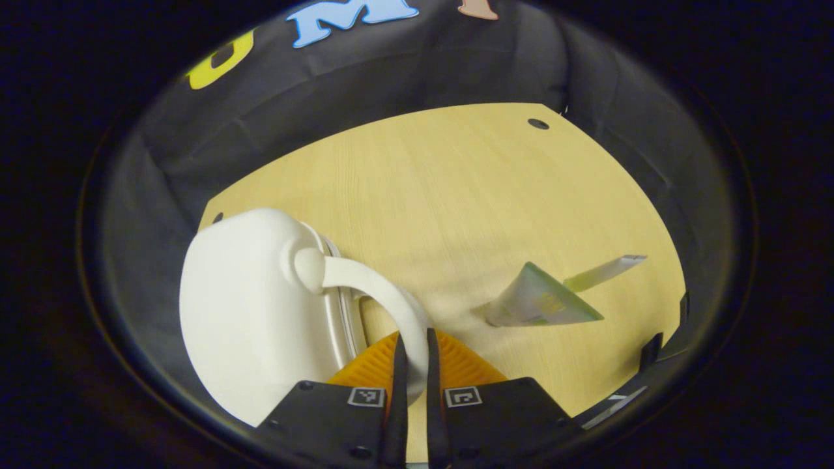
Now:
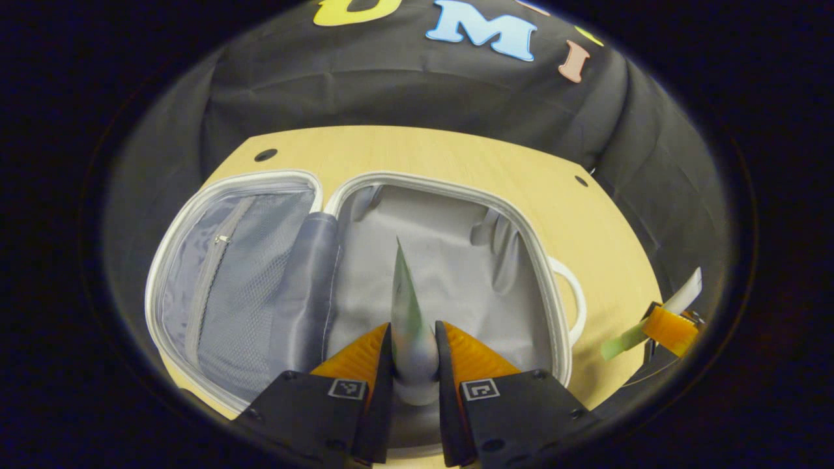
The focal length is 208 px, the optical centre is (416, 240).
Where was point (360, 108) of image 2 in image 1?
[283, 134]
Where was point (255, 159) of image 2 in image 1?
[213, 223]
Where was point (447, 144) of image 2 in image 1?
[350, 144]
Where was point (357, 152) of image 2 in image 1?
[270, 191]
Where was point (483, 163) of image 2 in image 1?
[381, 154]
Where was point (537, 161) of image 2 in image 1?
[470, 120]
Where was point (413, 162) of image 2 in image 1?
[308, 185]
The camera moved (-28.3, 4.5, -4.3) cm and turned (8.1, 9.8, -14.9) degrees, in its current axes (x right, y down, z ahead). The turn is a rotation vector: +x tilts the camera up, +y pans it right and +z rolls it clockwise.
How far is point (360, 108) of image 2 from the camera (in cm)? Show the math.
Match in image 1: (283, 134)
Lens distortion: too large to triangulate
Depth ≈ 62.3 cm
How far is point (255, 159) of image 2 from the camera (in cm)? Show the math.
Match in image 1: (213, 223)
Lens distortion: too large to triangulate
Depth ≈ 38.3 cm
